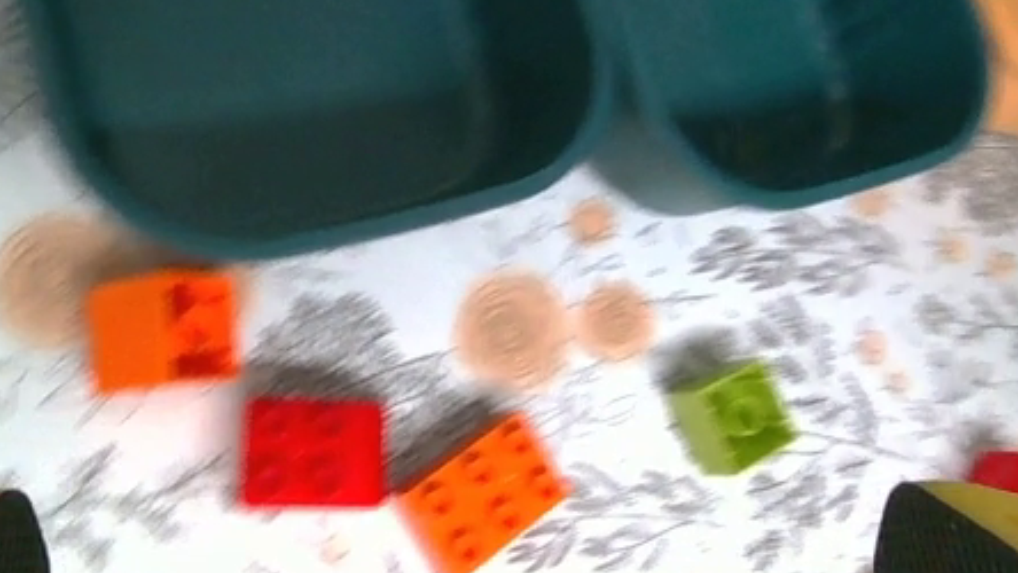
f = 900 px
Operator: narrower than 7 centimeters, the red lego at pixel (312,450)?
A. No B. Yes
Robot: B.
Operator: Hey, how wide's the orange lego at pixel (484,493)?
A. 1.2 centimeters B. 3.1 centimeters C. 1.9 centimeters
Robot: B.
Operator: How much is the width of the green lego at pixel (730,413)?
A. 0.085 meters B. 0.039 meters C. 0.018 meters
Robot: B.
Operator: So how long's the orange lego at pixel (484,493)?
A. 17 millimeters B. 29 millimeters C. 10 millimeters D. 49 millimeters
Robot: D.
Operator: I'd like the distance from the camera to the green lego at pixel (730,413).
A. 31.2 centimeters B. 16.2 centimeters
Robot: A.
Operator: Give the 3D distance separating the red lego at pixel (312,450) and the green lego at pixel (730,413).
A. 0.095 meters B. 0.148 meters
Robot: B.
